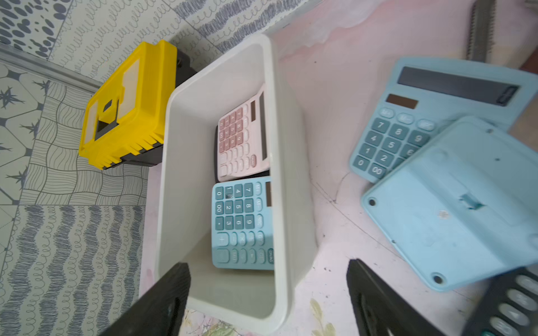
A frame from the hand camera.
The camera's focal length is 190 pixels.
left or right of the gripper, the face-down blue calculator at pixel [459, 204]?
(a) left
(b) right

(b) right

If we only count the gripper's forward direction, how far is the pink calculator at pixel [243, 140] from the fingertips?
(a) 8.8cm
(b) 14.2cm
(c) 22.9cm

(c) 22.9cm

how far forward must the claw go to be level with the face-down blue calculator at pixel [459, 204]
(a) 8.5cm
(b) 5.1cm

(a) 8.5cm

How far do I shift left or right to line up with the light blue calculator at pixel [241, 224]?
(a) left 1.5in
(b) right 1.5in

(a) left 1.5in

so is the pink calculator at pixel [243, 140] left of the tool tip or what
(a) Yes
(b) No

(a) Yes

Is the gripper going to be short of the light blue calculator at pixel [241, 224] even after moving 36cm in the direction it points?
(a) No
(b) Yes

(a) No

